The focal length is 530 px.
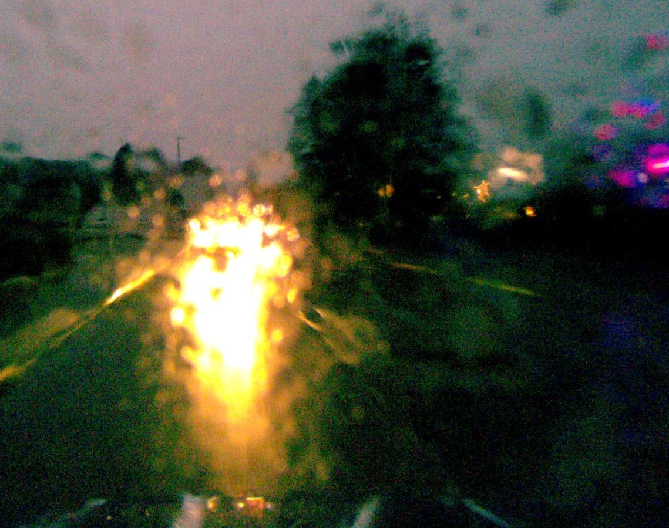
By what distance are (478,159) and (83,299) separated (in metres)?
36.5

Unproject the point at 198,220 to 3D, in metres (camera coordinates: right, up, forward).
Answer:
(-18.90, 5.73, 70.83)

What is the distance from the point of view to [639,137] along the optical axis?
2381 cm

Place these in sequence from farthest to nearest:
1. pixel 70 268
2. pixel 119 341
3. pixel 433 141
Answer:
pixel 433 141, pixel 70 268, pixel 119 341

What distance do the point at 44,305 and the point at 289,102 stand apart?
43.3 m

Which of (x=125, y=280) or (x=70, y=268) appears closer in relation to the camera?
(x=125, y=280)

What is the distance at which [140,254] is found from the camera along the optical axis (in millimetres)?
25235

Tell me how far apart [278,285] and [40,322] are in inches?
259

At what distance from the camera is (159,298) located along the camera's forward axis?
1140cm

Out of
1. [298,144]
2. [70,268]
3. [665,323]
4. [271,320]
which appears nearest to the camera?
[271,320]

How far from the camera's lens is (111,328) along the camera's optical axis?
26.9ft

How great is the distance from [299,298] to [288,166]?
134 ft

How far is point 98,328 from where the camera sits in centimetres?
806

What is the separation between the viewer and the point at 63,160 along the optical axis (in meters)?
52.7

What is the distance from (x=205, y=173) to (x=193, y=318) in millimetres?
64064

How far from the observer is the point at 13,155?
187ft

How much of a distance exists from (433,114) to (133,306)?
3451cm

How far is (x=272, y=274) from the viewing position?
16.9 meters

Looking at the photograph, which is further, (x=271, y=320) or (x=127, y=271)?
(x=127, y=271)

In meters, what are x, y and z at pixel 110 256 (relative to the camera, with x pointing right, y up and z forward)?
(-9.49, 0.22, 21.05)

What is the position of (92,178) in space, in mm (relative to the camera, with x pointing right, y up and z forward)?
(-25561, 8838, 51761)

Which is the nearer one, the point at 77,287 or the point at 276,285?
the point at 77,287

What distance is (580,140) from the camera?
1529 inches
